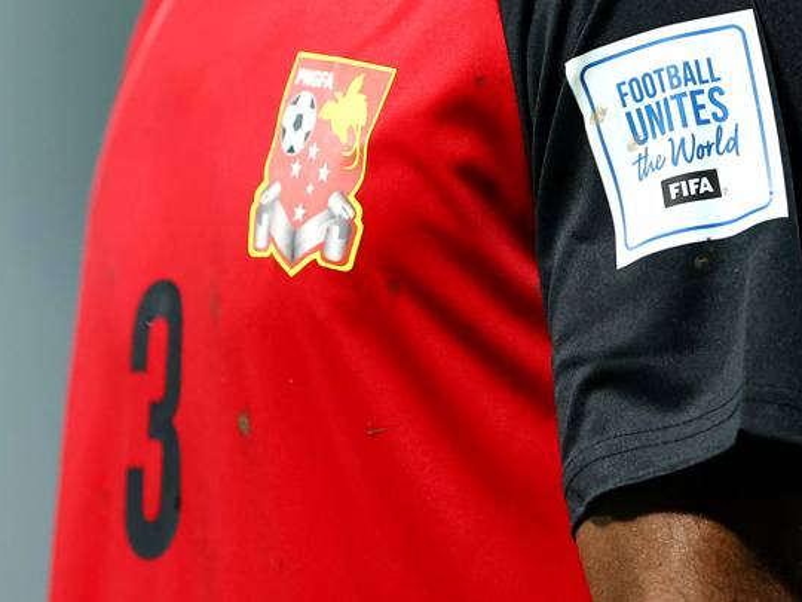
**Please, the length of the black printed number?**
Approx. 119 mm

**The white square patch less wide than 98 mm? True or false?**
True

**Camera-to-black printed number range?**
Approx. 964 mm

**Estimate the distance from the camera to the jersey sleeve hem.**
Approx. 746 mm

